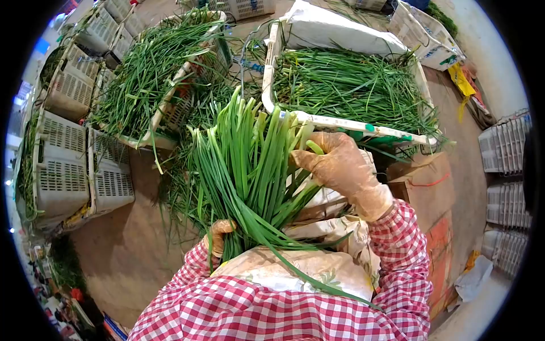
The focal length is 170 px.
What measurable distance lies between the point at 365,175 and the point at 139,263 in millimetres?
1221

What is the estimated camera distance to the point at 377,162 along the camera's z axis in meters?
0.678

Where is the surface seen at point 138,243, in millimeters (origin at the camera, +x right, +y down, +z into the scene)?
(-760, 414, 722)

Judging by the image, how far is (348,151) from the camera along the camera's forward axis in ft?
0.618

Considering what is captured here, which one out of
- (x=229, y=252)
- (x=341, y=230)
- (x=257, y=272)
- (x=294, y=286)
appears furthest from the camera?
(x=341, y=230)

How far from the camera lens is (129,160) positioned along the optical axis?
0.833 m

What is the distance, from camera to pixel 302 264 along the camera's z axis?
21.9 cm

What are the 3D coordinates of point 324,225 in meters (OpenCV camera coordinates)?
(0.120, 0.120, 0.367)

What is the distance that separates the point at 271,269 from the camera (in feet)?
0.698

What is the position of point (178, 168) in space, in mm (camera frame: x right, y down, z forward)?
(-431, -17, 734)

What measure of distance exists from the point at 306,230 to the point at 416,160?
2.272ft

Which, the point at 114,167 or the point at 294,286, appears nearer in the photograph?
the point at 294,286

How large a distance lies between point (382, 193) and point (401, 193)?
51.9 centimetres

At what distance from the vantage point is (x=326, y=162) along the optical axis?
19.9 centimetres

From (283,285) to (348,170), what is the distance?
0.542 ft

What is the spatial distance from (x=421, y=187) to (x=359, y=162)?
0.571 metres

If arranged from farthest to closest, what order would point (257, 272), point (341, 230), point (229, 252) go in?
point (341, 230)
point (229, 252)
point (257, 272)

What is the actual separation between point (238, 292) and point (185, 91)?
2.242 feet

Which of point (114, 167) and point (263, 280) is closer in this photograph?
point (263, 280)

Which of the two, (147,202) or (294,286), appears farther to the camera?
(147,202)

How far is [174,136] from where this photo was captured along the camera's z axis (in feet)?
2.123

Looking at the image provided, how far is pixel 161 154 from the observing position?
710 millimetres

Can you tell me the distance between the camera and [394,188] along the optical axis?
1.826ft
